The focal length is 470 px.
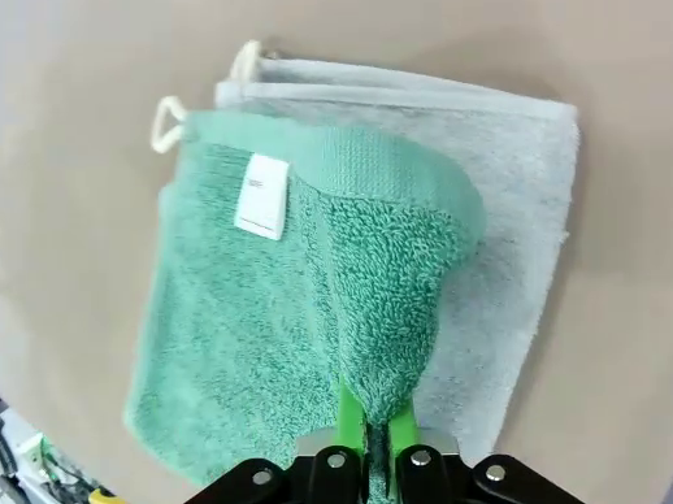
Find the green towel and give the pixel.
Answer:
(331, 309)

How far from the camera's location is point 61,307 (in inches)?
15.79

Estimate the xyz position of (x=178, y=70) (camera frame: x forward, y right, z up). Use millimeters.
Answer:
(267, -98, 112)

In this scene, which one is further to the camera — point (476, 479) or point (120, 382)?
point (120, 382)

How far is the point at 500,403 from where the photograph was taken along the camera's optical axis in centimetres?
19.1

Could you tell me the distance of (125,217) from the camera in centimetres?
31.9

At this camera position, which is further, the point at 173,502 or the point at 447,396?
the point at 173,502

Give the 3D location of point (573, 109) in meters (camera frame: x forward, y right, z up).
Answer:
(0.156, 0.087, 0.054)

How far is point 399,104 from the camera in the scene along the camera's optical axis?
0.191 m

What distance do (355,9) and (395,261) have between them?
0.144 m

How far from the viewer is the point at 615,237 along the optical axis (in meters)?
0.178

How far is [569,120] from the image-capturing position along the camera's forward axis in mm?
156

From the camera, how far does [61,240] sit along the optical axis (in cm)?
37.5

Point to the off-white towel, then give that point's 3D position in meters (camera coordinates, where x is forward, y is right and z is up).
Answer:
(515,217), at (0.169, 0.067, 0.013)

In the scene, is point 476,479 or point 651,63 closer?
point 476,479

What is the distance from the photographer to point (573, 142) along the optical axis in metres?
0.158

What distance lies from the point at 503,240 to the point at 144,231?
0.793 ft

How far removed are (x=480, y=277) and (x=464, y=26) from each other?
11.0cm

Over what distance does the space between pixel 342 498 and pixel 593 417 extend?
0.170 metres
